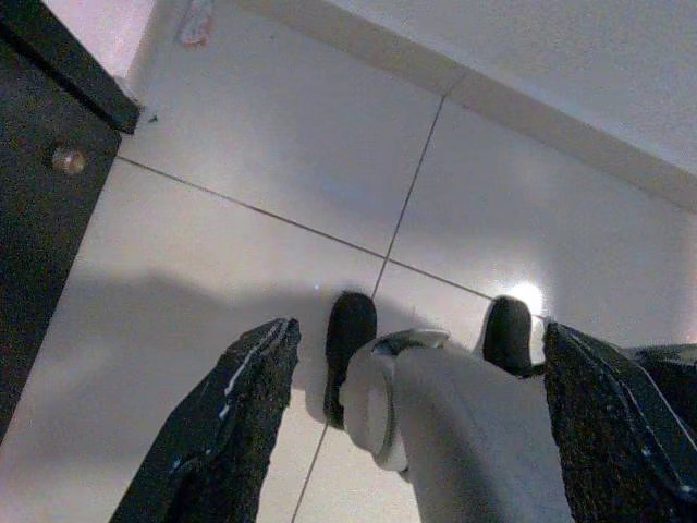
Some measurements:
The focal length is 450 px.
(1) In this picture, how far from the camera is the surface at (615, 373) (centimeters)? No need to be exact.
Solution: 8 centimeters
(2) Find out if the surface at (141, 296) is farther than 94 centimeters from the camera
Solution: nope
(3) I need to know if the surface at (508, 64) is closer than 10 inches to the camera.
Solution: nope
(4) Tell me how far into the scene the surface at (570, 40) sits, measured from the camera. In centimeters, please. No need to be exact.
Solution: 49 centimeters
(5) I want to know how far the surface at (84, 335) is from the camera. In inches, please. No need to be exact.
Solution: 23 inches
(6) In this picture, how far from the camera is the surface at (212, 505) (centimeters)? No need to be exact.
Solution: 7 centimeters
